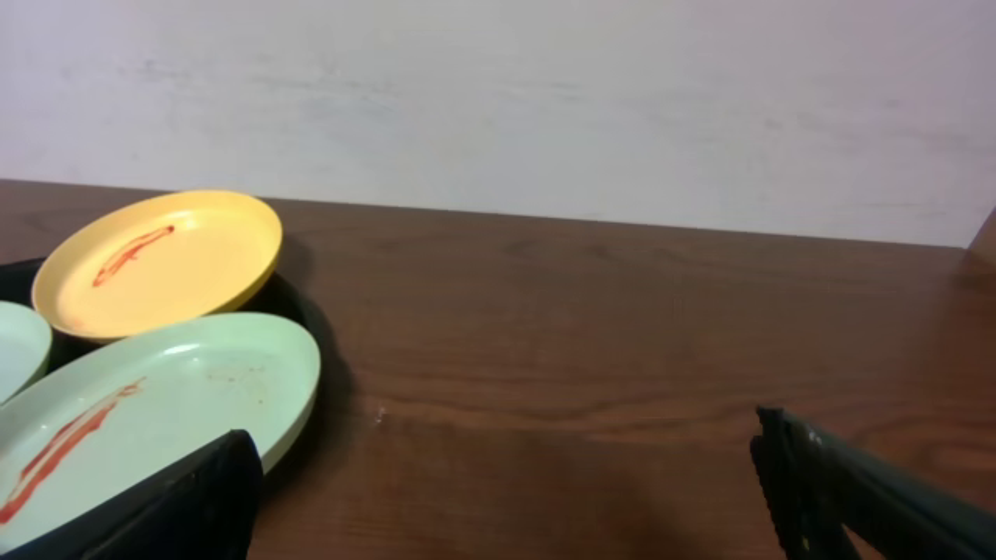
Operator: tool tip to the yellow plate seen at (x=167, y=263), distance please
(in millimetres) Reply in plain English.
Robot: Close to 432mm.
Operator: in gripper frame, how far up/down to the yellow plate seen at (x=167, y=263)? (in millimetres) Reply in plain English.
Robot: You'd move 94mm down.
